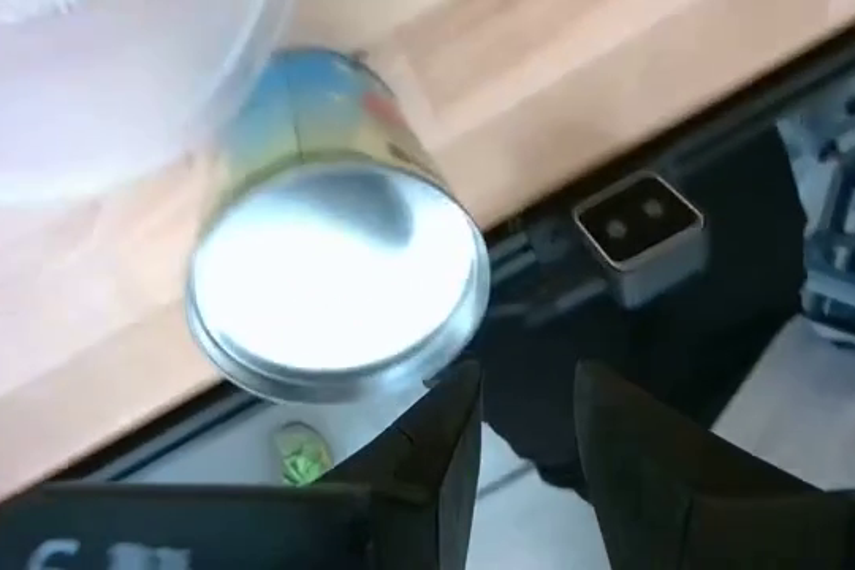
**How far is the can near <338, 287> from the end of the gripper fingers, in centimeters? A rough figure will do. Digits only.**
5

